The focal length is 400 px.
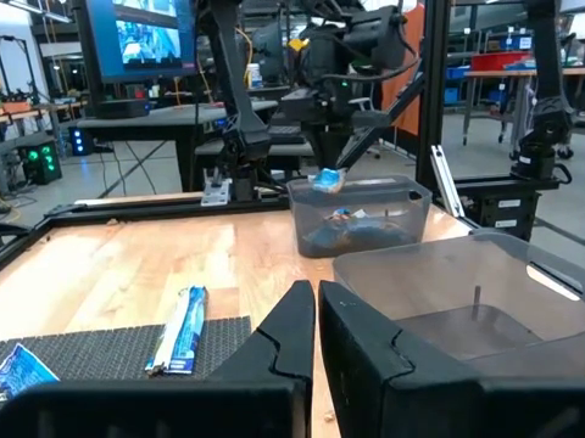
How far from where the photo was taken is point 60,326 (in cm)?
41.3

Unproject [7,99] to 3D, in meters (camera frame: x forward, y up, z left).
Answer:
(3.618, 1.144, 2.713)

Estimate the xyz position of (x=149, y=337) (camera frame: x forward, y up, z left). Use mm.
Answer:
(390, -120, 145)

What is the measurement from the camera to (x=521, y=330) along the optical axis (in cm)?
38.5

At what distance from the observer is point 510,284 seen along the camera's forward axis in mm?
408

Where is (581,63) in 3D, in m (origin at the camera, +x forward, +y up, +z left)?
(3.679, 1.409, -2.622)

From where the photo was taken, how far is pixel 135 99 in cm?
123.1

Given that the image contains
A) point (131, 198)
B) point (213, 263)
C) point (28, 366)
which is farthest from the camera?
point (131, 198)

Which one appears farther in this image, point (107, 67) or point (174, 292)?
point (107, 67)

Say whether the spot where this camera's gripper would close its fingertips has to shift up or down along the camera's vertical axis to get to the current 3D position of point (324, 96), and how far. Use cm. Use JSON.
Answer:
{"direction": "up", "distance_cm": 18.5}

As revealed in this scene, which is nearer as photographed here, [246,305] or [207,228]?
[246,305]

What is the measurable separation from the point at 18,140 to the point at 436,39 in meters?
4.051

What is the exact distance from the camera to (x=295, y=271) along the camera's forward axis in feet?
1.682

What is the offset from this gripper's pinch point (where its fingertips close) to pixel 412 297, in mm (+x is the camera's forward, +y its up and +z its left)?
(301, -61, -118)

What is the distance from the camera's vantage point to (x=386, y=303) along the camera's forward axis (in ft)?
1.324

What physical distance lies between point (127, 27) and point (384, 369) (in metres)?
1.348

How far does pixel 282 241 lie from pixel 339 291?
0.513 meters

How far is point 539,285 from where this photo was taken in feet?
1.244

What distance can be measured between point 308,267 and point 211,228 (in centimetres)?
22.3

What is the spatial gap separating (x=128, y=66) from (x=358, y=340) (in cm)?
132.8

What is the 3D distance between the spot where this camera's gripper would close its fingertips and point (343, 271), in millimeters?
274

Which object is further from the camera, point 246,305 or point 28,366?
point 246,305

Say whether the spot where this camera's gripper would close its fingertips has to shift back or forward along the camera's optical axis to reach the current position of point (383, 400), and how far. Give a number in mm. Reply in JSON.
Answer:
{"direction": "back", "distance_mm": 48}

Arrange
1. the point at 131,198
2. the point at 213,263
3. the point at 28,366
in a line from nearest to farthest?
1. the point at 28,366
2. the point at 213,263
3. the point at 131,198

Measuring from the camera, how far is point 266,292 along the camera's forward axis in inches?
18.45

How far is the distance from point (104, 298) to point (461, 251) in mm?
409

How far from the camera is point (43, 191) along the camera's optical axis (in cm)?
348.3
